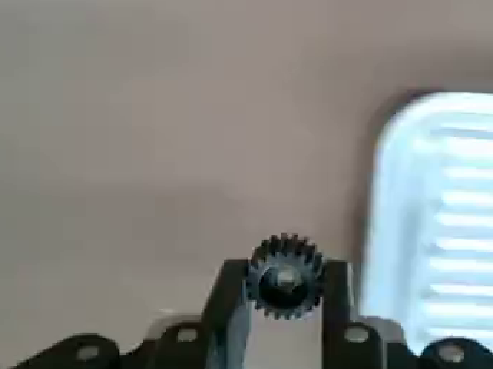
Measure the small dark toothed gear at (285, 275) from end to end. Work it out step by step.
Real span ≈ 2.2 cm
Endpoints: (285, 233), (285, 318)
Span in pixels = 318 - 233 = 85 px
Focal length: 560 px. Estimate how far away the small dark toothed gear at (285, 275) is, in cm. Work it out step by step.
Depth = focal length * real span / span in pixels = 560 * 2.2 / 85 = 14.5 cm
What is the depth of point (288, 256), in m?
0.14
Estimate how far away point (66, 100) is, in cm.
21.7
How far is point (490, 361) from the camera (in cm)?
10.0
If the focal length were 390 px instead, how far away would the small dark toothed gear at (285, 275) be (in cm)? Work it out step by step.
Depth = focal length * real span / span in pixels = 390 * 2.2 / 85 = 10.1 cm
